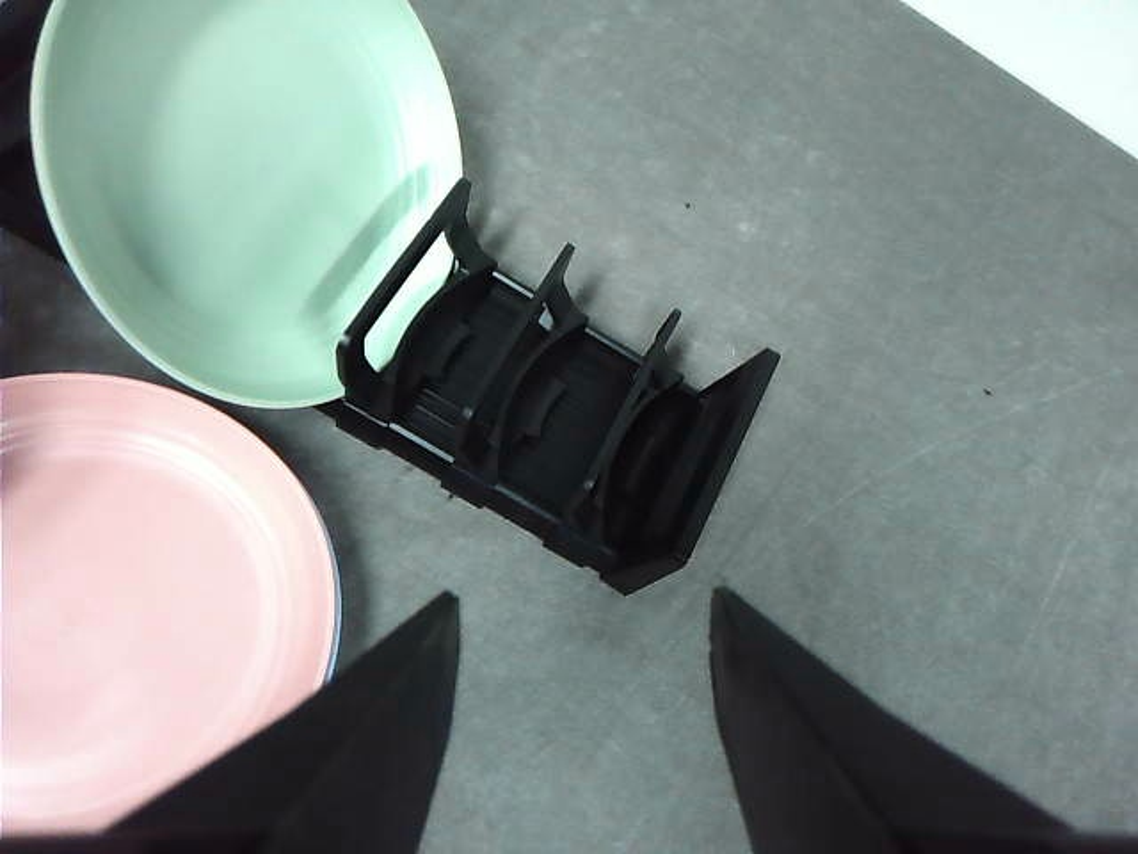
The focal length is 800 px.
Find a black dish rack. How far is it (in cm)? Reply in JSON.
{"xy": [566, 431], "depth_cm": 41.6}
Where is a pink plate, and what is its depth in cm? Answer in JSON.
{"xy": [171, 595], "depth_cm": 33.8}
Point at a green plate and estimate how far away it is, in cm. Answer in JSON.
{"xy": [242, 155], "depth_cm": 33.8}
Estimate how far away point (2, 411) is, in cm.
32.7
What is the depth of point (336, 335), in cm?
38.4
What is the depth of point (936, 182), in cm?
56.9
